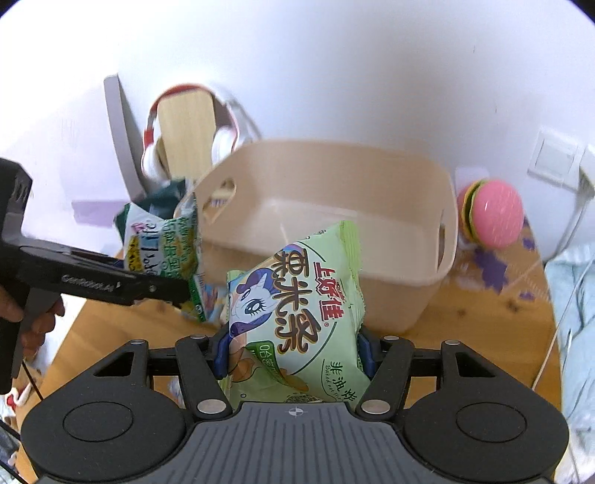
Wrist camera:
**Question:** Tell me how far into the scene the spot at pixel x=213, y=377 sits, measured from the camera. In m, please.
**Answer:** 0.07

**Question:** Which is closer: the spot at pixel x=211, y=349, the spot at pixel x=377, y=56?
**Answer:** spot at pixel x=211, y=349

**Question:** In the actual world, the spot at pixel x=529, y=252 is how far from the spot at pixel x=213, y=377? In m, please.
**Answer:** 0.42

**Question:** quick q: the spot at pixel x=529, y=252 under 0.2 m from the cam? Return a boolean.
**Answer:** false

